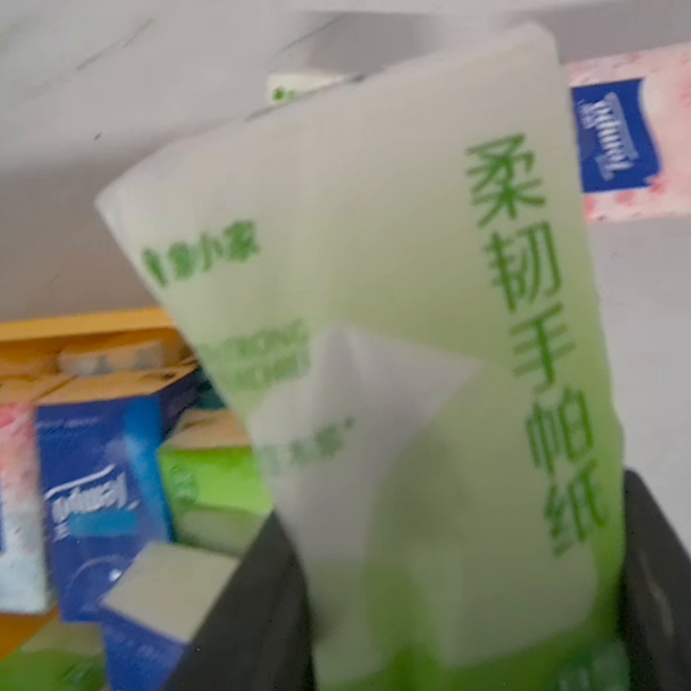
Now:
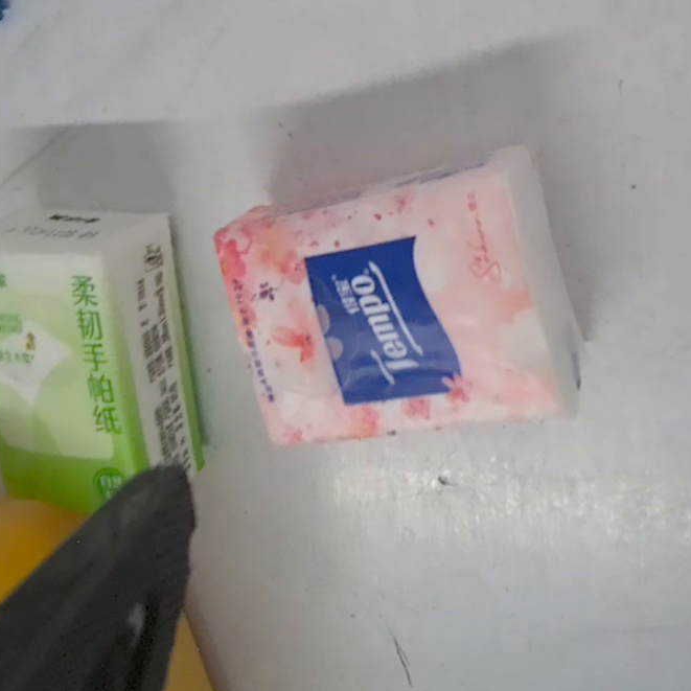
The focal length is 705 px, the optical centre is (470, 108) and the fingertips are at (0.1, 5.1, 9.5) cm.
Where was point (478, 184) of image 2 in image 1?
[690, 48]
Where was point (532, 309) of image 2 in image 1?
out of view
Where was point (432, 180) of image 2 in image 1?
[653, 47]
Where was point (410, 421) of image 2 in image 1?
[618, 207]
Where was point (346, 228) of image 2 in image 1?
[592, 72]
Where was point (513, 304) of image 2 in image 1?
out of view
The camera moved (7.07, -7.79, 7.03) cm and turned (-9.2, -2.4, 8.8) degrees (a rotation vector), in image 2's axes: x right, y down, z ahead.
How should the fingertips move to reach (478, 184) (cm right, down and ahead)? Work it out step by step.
Match in image 1: (690, 48)
Lens distortion: small
Without the rotation = (690, 48) rotated by (9.2, 2.4, -8.8) degrees = (709, -107)
Parallax in y = -107 - 184 = -291 px
Pixels from centre = -107 - 108 = -215 px
Depth = (focal length * move down - pixels from centre * move ahead) / parallax = (705 * (-7.79) - (-215) * 7.03) / (-291) = (-5491.95 - (-1511.45)) / (-291) = -3980.5 / (-291) = 13.7 cm
Right of the camera = (x - centre x) * depth / focal length = (478 - 470) * 13.7 / 705 = 0.2 cm
Down from the camera = (y - centre y) * depth / focal length = (184 - 108) * 13.7 / 705 = 1.5 cm
From the fingertips = (right, down, depth) - fingertips = (0.2, 1.5, 13.7) - (0.1, 5.1, 9.5) = (0.1, -3.6, 4.2) cm
Between the fingers? no
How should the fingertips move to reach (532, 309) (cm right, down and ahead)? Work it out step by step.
Match in image 1: out of view, so can't triangulate
Depth by eye: about 14.0 cm
Right of the camera: about 1.2 cm
Down from the camera: about 3.7 cm
From the fingertips = (right, down, depth) - fingertips = (1.2, 3.7, 14.0) - (0.1, 5.1, 9.5) = (1.1, -1.4, 4.5) cm
Between the fingers? no
